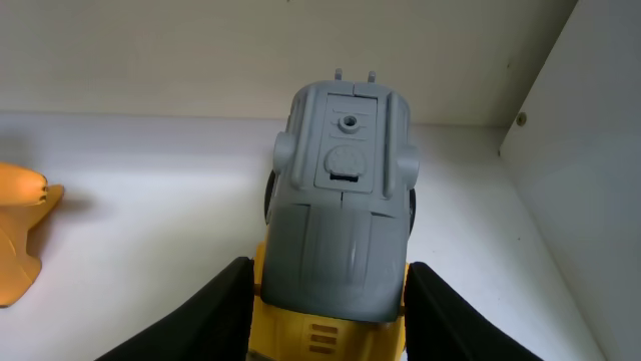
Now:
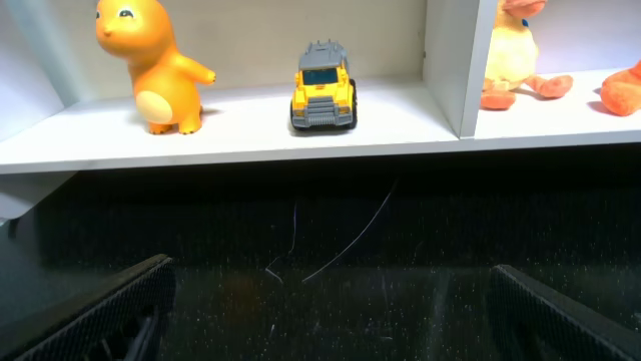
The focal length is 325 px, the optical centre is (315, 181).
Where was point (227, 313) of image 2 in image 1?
out of view
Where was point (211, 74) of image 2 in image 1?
[34, 185]
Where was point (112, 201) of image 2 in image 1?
out of view
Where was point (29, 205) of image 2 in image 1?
out of view
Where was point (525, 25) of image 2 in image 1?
out of view
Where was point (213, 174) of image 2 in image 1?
hidden
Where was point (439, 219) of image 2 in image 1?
out of view
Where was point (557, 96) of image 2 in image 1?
out of view
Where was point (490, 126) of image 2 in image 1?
out of view
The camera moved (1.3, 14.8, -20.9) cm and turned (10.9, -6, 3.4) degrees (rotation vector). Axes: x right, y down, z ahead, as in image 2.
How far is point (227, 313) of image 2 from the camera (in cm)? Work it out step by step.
In image 1: out of view, so can't triangulate
Depth ≈ 26.8 cm
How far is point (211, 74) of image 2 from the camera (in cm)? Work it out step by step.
In image 1: (34, 185)
Lens distortion: small
With the camera's turn undone = (34, 185) rotated by (-10.9, 6, -3.4) degrees = (85, 260)
Shift in y = 260 − 74 = 186 px
Pixels from centre = 260 − 181 = 79 px
Depth = (focal length × move down − pixels from centre × move ahead) / shift = (325 × 14.8 − 79 × (-20.9)) / 186 = (4810 − (-1651.1)) / 186 = 6461.1 / 186 = 34.7 cm
